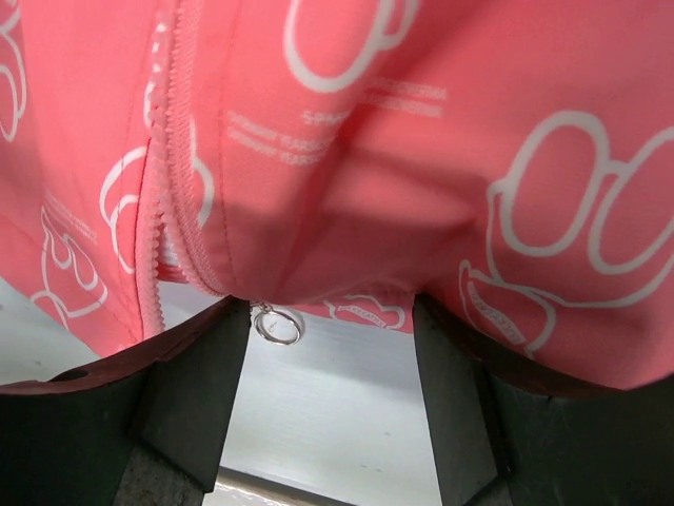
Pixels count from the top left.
<question>please estimate depth for the zipper teeth near (171,158)
[1] 14.4 cm
[2] 9.6 cm
[3] 21.5 cm</question>
<answer>[2]</answer>
<question>Now find how far the surface at (66,49) is from the zipper teeth near (171,158).
[1] 1.0 cm
[2] 2.1 cm
[3] 9.9 cm
[4] 4.6 cm</question>
<answer>[4]</answer>
<question>Estimate depth: the surface at (488,197).
[1] 9.1 cm
[2] 13.9 cm</question>
<answer>[1]</answer>
<question>Which has more distance from the camera: the surface at (640,178) or the surface at (52,349)?
[1] the surface at (52,349)
[2] the surface at (640,178)</question>
<answer>[1]</answer>
<question>Range to the surface at (336,207)?
[1] 9.9 cm
[2] 4.7 cm</question>
<answer>[1]</answer>
